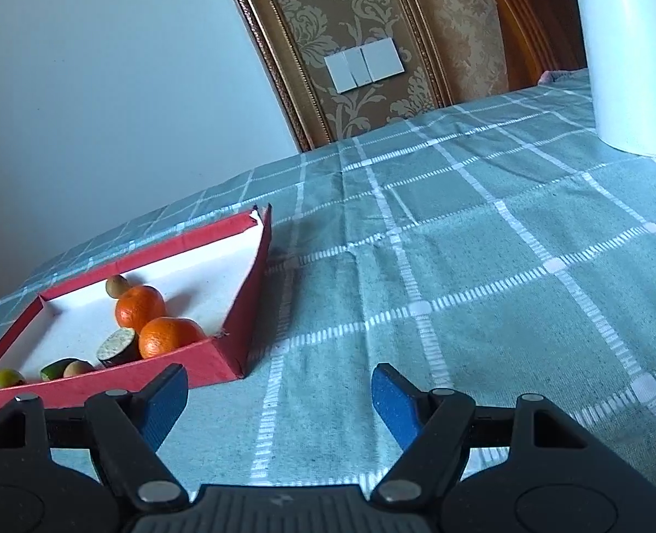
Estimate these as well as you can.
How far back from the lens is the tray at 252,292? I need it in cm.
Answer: 28.0
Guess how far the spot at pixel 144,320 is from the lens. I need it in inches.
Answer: 11.9
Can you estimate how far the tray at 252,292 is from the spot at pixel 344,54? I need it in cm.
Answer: 73.0
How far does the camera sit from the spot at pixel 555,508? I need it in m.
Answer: 0.049
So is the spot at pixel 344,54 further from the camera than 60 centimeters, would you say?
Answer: yep
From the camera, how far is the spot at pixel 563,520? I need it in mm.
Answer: 46
